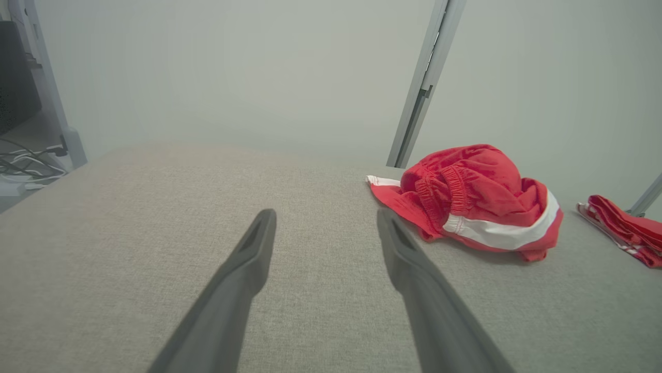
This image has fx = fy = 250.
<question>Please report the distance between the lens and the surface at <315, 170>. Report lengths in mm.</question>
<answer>415mm</answer>
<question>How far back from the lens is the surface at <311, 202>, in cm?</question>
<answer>32.3cm</answer>
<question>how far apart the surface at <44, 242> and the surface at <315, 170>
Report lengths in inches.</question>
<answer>12.5in</answer>
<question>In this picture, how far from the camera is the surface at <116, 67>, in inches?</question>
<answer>24.8in</answer>
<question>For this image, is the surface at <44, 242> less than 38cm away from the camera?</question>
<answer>Yes</answer>
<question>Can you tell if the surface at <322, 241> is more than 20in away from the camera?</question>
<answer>No</answer>
